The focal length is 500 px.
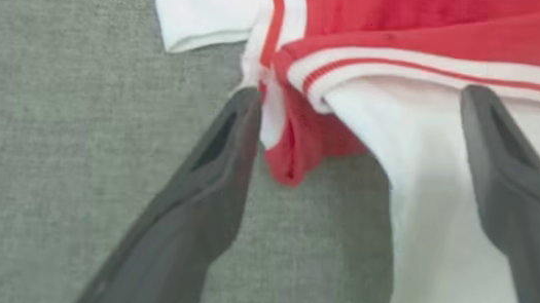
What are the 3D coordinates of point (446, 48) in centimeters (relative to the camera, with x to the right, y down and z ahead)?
(5.6, -3.2, 14.9)

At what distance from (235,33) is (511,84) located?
90 millimetres

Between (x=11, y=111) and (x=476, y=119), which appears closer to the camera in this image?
(x=476, y=119)

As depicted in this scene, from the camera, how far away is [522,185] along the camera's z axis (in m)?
0.078

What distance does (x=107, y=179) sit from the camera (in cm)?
15.0

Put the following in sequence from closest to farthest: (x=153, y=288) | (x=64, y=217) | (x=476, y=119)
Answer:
(x=153, y=288) → (x=476, y=119) → (x=64, y=217)

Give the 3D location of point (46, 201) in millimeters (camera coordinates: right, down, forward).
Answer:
(-58, 13, 147)

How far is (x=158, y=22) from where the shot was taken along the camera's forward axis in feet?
0.554

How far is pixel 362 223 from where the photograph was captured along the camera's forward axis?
0.154 m

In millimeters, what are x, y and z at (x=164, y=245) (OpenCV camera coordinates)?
(-15, 14, 79)

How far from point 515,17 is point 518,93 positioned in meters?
0.040

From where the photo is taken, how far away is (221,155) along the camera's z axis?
9.4 cm

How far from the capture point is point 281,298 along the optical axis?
150 millimetres

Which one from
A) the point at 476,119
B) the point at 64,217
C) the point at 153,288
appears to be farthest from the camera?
the point at 64,217

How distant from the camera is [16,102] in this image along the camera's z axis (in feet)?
0.510

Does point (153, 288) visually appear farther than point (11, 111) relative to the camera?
No

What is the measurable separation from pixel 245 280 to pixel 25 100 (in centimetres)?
8.2

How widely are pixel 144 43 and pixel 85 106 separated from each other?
0.027 meters

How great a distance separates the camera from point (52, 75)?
6.28 inches

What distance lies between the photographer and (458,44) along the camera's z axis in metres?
0.151

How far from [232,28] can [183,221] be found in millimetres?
98

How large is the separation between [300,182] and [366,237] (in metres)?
0.026
